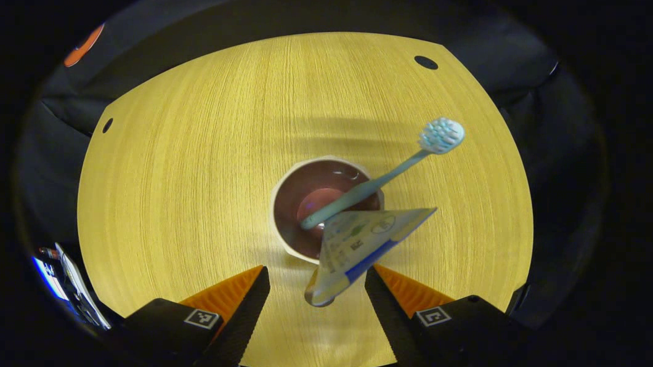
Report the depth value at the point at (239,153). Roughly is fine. 29 centimetres.
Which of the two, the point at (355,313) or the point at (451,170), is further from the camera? The point at (451,170).
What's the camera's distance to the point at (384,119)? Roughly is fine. 32 centimetres.
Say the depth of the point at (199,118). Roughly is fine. 30 centimetres.
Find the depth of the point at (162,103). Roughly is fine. 30 centimetres.
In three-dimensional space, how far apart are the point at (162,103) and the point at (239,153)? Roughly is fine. 29 centimetres.
